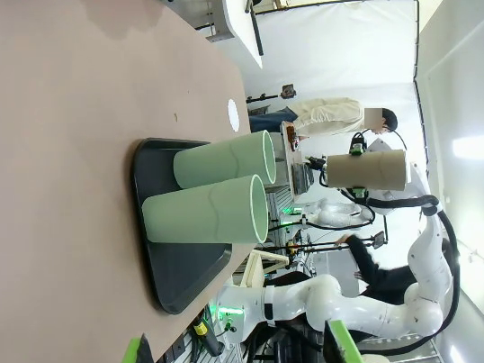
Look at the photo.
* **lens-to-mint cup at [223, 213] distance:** 36.8 cm
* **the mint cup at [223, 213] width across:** 6.9 cm
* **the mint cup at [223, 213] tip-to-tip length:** 16.1 cm
